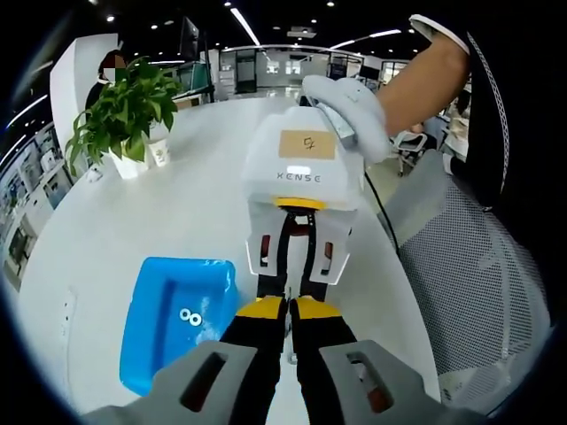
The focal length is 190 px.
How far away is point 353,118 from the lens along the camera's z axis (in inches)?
3.10

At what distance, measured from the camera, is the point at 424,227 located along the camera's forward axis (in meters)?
0.251

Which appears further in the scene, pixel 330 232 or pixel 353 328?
pixel 353 328

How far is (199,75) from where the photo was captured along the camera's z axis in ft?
3.663

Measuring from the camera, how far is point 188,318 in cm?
17.7

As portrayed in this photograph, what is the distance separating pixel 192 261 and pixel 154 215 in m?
0.209

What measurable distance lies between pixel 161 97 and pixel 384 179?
204.2 centimetres

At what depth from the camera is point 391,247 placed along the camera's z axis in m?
0.264

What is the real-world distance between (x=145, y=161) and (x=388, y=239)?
64.2 cm

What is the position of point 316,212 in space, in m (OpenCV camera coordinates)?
(0.023, -0.001, 0.139)

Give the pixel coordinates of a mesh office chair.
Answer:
(461, 266)

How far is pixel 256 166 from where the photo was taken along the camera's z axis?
0.275ft

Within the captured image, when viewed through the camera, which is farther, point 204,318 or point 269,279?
point 204,318

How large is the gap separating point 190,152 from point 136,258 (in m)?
0.398

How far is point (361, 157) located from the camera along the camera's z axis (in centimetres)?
9.6

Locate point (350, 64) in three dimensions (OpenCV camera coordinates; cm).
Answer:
(183.5, -431.3, 387.8)

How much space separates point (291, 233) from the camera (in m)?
0.165
